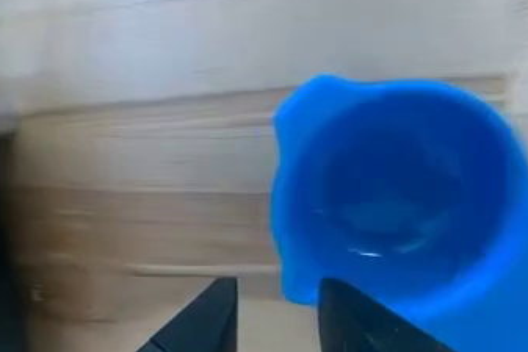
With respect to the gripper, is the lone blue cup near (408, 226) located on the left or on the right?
right
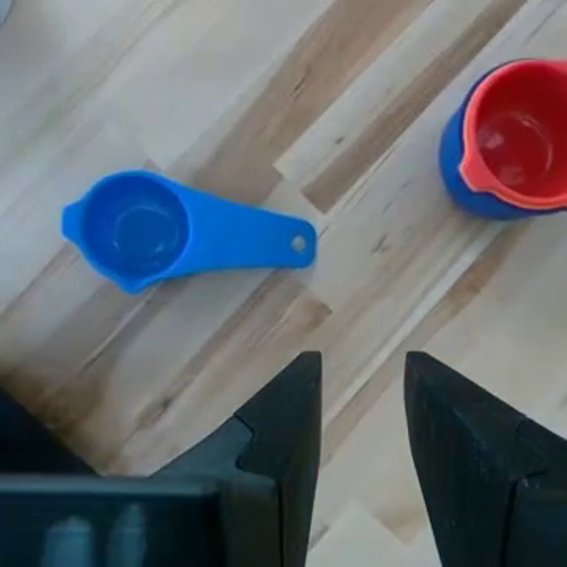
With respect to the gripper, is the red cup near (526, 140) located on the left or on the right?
right
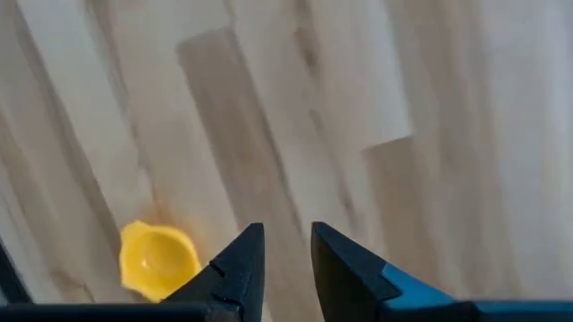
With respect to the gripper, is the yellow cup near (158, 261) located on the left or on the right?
left
